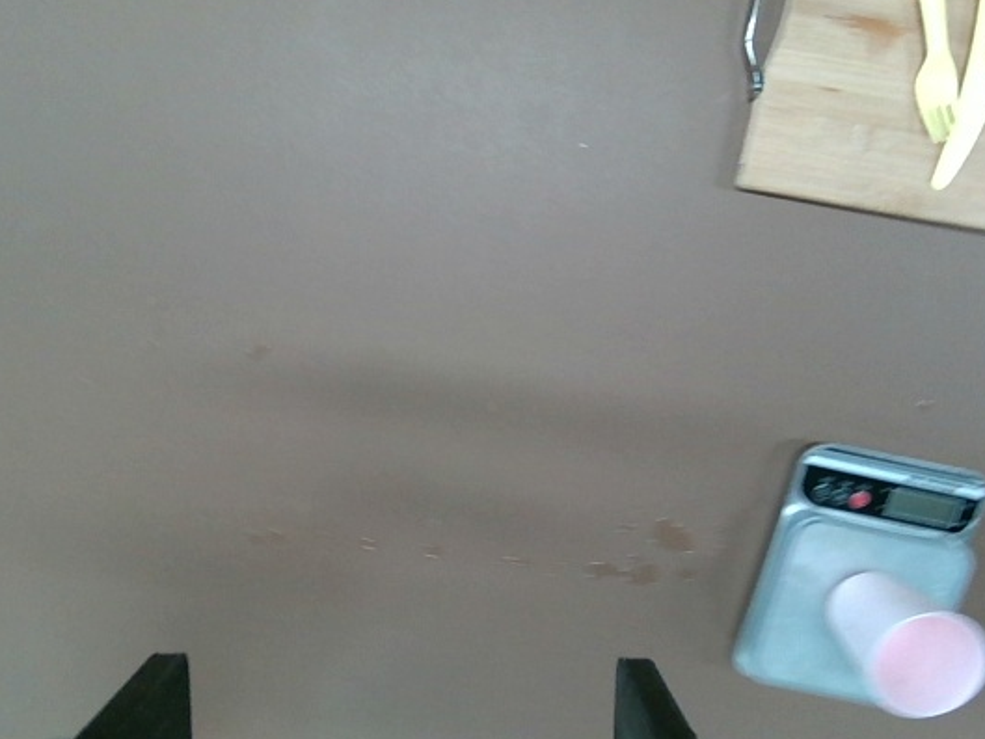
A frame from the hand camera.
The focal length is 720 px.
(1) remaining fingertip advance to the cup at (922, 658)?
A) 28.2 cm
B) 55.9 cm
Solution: A
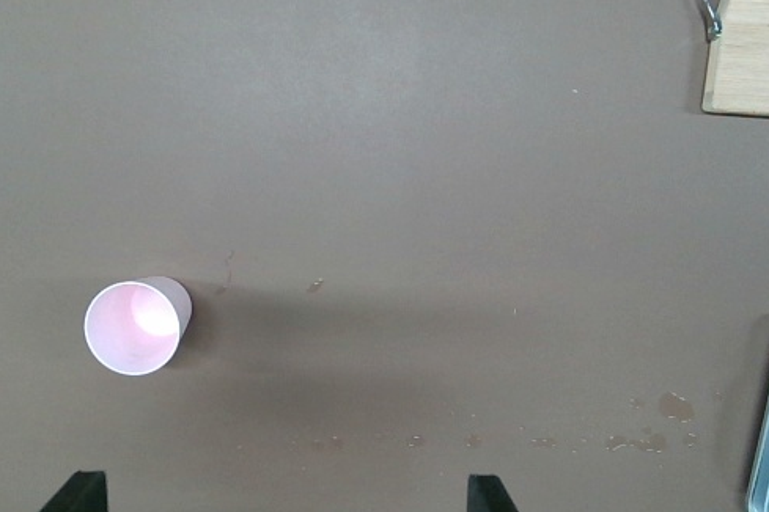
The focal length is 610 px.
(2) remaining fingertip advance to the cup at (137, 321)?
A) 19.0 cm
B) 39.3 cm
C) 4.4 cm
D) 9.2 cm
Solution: B
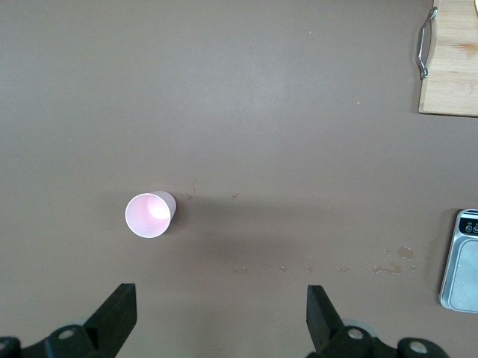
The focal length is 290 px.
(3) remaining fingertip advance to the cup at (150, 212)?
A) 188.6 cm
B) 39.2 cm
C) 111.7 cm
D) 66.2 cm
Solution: B
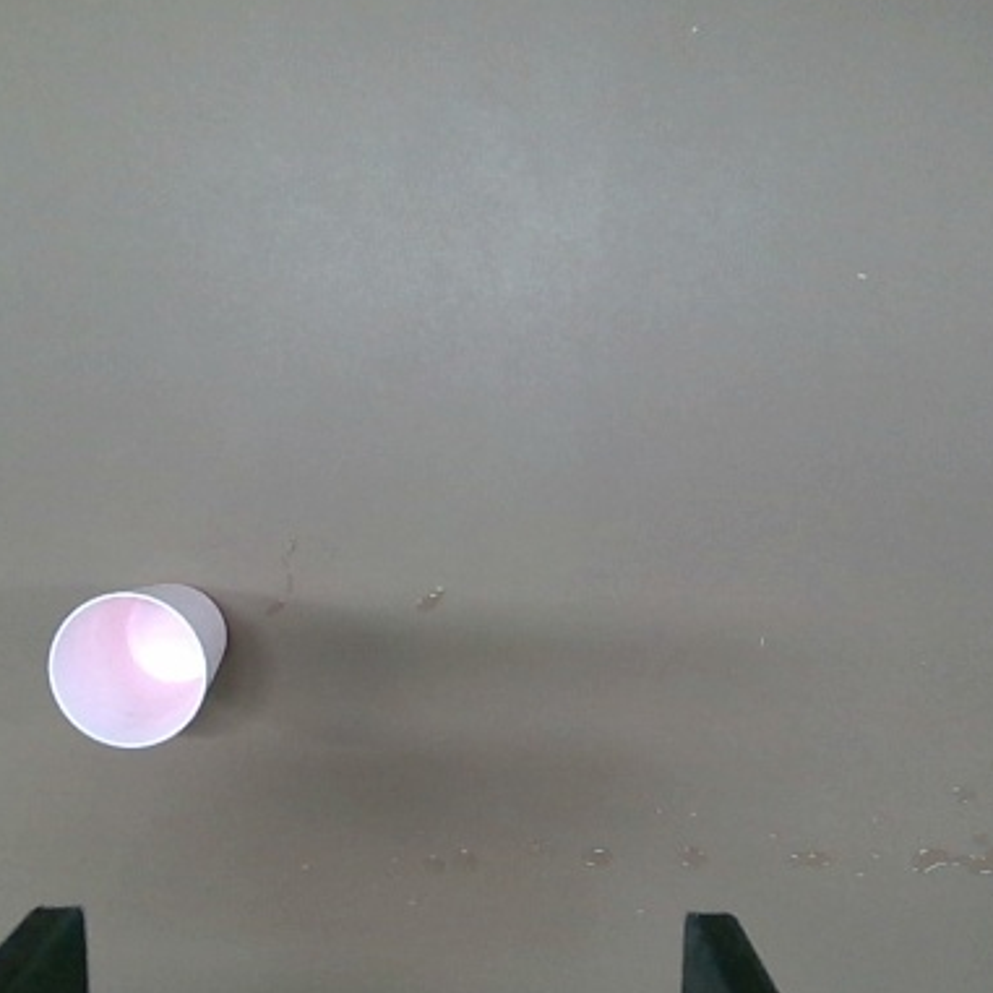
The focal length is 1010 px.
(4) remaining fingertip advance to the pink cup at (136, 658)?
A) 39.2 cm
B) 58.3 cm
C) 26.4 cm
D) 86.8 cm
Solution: A
